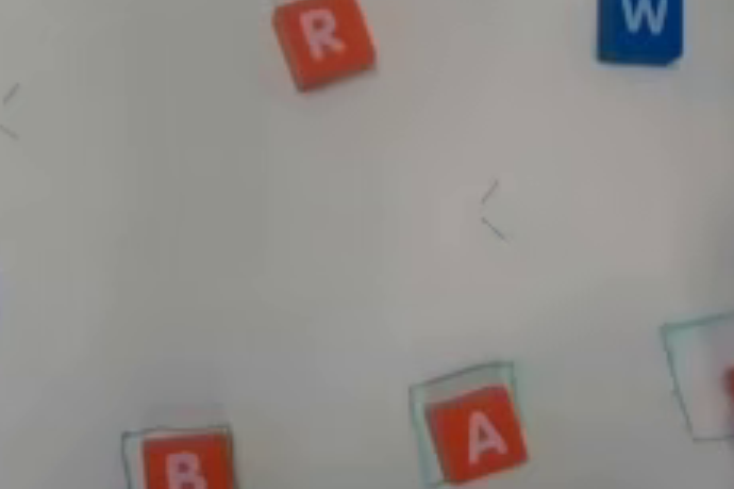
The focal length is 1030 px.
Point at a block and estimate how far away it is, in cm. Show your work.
Position in the image: (320, 23)
Opposite edges: (286, 51), (365, 25)
Span in the image = √((365 − 286)² + (51 − 25)²) = 83 px
Physical span ≈ 3.1 cm
Distance = focal length × physical span / span in the image = 1030 × 3.1 / 83 = 38.5 cm
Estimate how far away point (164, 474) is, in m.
0.363
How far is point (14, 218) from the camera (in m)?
0.374
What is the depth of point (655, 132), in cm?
41.7
